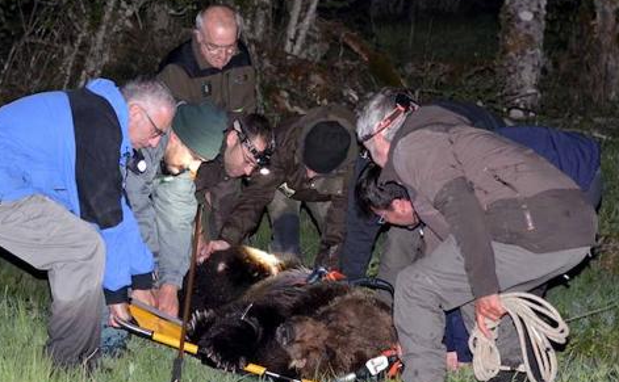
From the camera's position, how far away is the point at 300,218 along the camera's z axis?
9640mm

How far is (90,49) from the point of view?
38.4ft

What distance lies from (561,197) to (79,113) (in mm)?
2303

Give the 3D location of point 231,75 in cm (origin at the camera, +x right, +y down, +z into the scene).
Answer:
(-55, -82, 822)

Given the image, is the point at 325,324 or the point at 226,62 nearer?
the point at 325,324

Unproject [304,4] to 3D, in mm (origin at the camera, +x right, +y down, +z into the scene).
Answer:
(-56, -1994, 12454)

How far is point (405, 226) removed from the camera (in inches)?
240

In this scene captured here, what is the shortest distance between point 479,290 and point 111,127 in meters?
1.90

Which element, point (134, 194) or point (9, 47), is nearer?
point (134, 194)

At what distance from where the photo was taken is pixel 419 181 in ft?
17.1

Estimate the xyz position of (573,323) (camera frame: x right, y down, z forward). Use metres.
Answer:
(1.65, 0.83, 7.35)

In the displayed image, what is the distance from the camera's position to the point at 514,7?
12.8 m

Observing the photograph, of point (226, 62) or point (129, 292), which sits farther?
point (226, 62)

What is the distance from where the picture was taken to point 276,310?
6.42 metres

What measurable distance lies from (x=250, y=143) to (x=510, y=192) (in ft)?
7.98

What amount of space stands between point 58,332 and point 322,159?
2.43 meters

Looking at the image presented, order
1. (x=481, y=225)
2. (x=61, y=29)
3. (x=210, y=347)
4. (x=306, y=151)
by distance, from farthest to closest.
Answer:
(x=61, y=29)
(x=306, y=151)
(x=210, y=347)
(x=481, y=225)

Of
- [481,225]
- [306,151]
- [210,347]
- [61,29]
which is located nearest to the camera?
[481,225]

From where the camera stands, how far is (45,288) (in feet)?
26.5

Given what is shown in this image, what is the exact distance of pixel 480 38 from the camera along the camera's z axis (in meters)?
18.4

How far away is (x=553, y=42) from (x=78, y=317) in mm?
11601

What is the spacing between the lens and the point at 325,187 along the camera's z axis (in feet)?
25.9

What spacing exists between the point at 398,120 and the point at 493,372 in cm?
127
